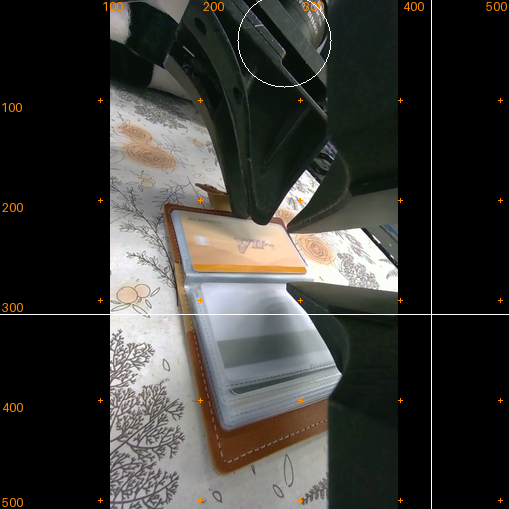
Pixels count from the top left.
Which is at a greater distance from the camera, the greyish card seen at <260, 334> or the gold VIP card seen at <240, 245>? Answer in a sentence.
The gold VIP card, it's more distant.
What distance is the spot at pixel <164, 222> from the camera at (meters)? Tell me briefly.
Around 0.179 metres.
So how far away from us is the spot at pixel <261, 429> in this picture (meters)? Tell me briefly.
Maybe 0.104 metres.
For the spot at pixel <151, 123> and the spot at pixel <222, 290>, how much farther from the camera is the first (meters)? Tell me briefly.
By about 0.137 metres.
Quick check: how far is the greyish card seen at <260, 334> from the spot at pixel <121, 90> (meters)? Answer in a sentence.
I get 0.340 metres.
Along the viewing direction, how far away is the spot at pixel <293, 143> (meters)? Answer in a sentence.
It's roughly 0.172 metres from the lens.
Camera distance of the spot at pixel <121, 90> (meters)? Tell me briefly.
Depth: 0.309 metres.
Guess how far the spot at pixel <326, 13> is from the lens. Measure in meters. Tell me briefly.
Roughly 0.159 metres.
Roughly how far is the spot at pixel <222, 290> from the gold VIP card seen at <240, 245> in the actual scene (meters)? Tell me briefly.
Around 0.044 metres, point to point.
